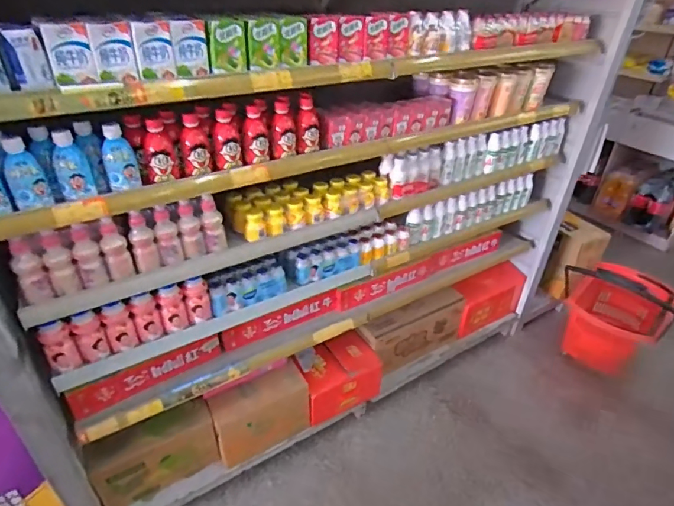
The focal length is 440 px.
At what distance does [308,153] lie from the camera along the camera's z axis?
106.0 cm

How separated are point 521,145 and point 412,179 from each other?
0.50m

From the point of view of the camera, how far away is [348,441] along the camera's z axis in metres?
1.60

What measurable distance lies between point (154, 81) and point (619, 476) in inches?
81.86

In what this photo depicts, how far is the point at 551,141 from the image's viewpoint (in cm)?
161.1

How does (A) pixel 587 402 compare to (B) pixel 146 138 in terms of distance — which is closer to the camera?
(B) pixel 146 138

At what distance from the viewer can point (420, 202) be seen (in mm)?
1389

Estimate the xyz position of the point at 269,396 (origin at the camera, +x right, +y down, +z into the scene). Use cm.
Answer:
(-21.4, 45.5, 137.4)

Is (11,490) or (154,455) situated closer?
(11,490)

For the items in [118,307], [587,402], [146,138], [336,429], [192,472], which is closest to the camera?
[146,138]

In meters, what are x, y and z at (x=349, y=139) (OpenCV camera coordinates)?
(0.031, -0.288, 1.113)

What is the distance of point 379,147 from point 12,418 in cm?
104.8

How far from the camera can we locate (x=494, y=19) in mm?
1218

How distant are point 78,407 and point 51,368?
177mm

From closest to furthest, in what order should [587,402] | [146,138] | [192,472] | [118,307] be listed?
[146,138] → [118,307] → [192,472] → [587,402]

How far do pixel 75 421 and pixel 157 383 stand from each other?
0.665ft

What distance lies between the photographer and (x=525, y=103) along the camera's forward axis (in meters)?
1.43

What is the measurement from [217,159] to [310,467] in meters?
1.14

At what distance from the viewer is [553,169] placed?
66.95 inches

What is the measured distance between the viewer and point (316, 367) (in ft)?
5.15

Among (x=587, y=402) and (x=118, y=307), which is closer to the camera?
(x=118, y=307)

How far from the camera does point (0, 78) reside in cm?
69.5

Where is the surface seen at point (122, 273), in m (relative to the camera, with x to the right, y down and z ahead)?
(-0.467, 0.045, 0.949)
